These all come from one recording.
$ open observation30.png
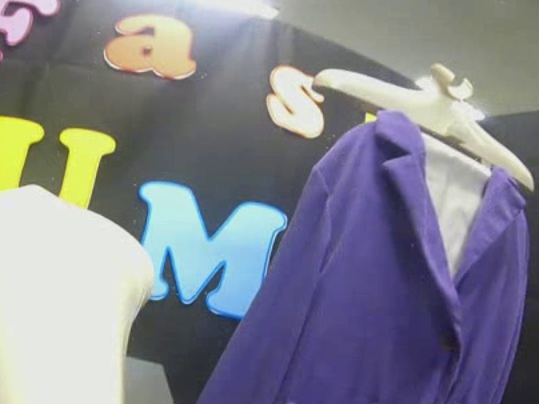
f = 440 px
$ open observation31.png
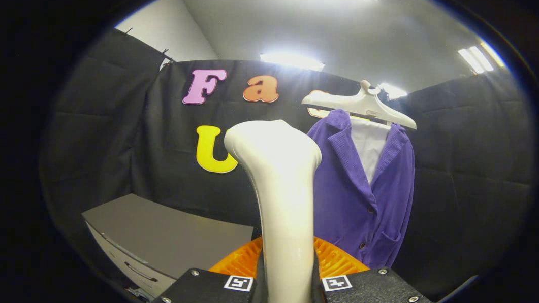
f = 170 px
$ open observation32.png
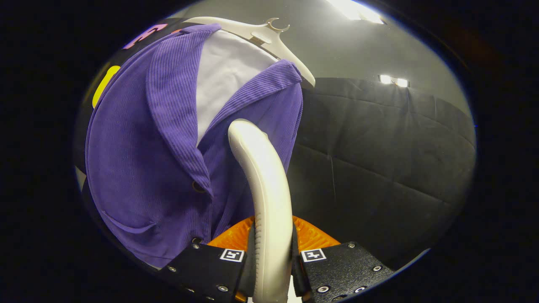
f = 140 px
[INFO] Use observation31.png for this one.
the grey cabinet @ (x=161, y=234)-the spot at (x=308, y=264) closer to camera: The spot at (x=308, y=264).
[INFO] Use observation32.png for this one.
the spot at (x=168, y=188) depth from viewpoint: 12.3 cm.
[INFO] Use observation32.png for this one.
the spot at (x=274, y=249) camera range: 8.4 cm.
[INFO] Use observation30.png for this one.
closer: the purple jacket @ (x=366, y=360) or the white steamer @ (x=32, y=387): The white steamer.
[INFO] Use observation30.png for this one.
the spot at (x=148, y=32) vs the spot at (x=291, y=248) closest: The spot at (x=291, y=248).
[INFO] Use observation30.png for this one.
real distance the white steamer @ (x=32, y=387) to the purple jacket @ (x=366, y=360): 42.4 cm.
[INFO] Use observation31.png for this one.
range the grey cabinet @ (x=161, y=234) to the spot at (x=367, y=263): 57.5 cm.
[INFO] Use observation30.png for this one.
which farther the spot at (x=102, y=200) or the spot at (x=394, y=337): The spot at (x=102, y=200).
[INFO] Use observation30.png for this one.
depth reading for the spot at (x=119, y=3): 103.1 cm.
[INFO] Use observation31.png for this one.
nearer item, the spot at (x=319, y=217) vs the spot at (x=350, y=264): The spot at (x=350, y=264).
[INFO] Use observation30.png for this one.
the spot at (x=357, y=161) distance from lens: 49.9 cm.
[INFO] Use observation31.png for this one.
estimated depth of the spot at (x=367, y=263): 29.9 cm.
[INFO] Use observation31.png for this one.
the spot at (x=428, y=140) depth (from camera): 60.4 cm.
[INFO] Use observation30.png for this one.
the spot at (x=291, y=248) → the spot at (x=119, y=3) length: 93.7 cm.
